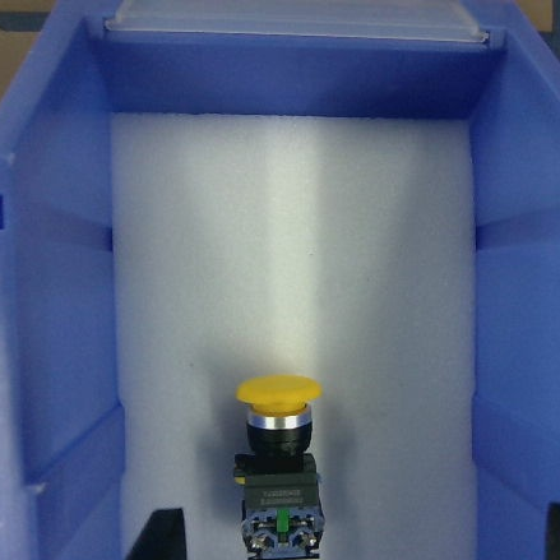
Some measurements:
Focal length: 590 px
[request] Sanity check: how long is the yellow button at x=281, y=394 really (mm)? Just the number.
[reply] 35
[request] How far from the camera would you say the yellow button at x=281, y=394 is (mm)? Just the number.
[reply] 253
